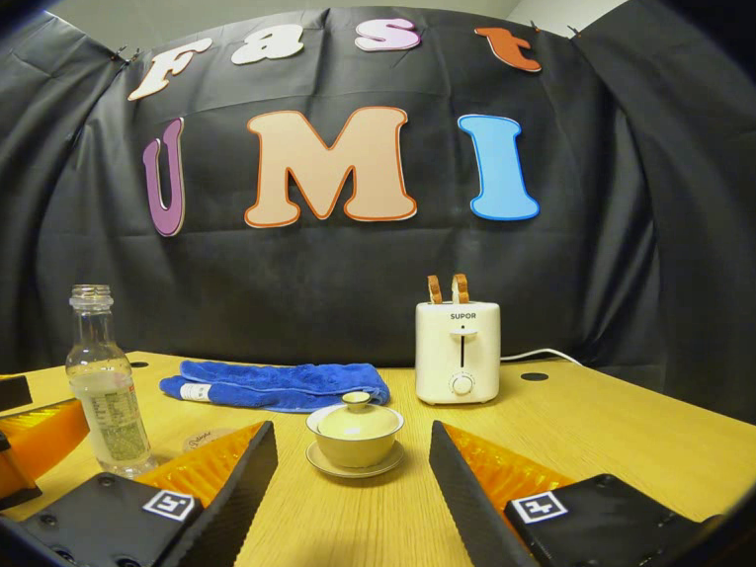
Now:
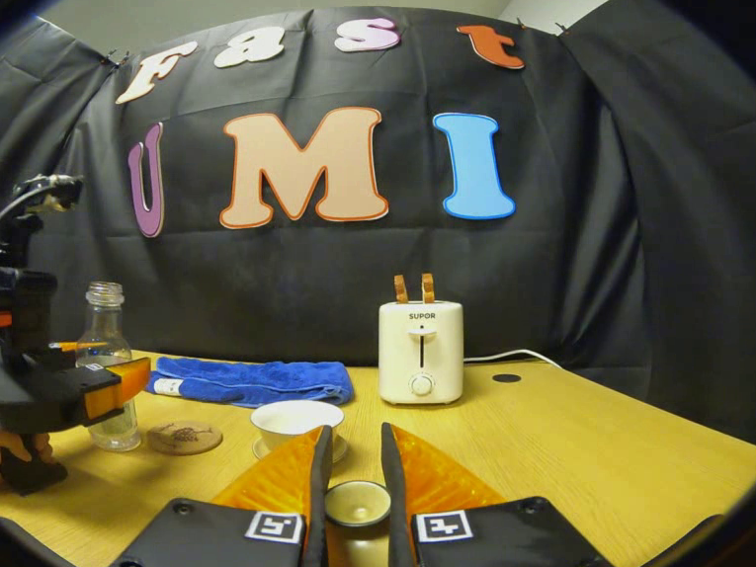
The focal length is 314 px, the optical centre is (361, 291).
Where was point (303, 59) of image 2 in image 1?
[324, 58]
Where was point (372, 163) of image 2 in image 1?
[399, 163]
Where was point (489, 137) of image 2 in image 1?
[513, 139]
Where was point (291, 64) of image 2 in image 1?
[312, 62]
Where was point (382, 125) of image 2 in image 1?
[409, 126]
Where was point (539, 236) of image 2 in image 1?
[561, 237]
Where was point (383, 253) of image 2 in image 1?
[412, 253]
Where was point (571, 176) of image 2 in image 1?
[591, 179]
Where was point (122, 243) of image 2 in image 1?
[136, 242]
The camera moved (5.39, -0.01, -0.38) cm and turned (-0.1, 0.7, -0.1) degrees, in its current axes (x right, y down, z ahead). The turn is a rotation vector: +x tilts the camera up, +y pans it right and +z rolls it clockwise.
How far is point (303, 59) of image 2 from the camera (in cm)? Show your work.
Match in image 1: (324, 58)
Lens distortion: too large to triangulate
Estimated depth ≈ 67.4 cm
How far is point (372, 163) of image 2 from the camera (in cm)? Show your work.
Match in image 1: (399, 163)
Lens distortion: too large to triangulate
Estimated depth ≈ 65.8 cm
